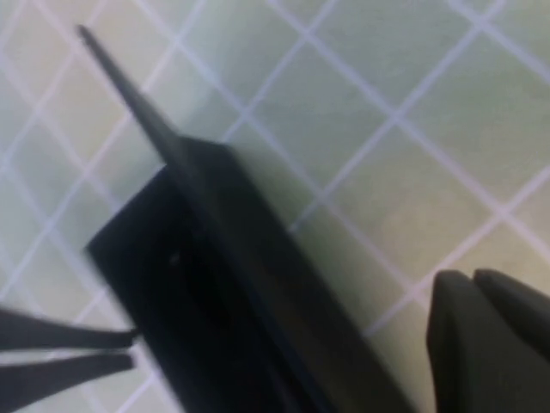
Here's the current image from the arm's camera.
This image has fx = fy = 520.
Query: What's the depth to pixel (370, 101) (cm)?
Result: 21.0 cm
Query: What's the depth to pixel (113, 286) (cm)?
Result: 20.7 cm
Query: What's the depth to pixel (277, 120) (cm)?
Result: 23.1 cm
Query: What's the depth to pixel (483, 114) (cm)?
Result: 19.0 cm
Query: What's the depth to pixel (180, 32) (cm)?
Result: 25.7 cm
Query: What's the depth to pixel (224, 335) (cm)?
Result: 21.2 cm
